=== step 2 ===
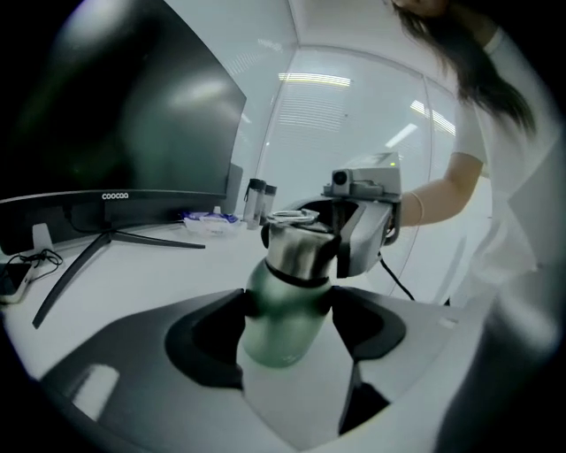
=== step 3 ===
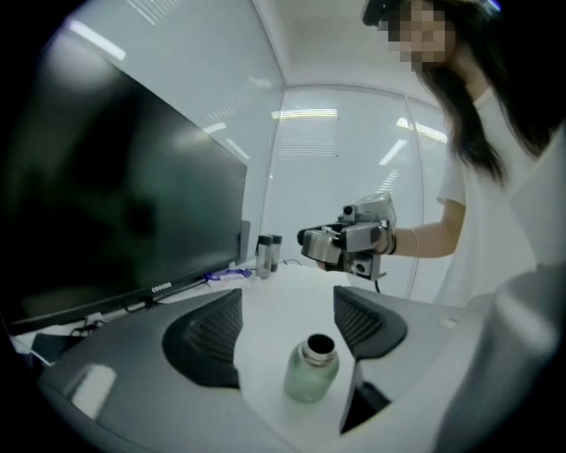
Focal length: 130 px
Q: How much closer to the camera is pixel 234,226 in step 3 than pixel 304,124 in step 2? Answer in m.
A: 0.30 m
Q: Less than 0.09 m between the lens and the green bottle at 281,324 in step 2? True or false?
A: true
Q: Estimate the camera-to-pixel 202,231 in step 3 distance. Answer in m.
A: 0.30 m
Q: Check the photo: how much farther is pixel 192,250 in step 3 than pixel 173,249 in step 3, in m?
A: 0.05 m
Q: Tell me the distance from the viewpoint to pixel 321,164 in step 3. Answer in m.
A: 0.87 m
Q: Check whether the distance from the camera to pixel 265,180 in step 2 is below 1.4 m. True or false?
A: true
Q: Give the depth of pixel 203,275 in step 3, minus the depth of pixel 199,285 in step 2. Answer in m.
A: 0.25 m
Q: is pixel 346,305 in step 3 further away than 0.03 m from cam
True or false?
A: true
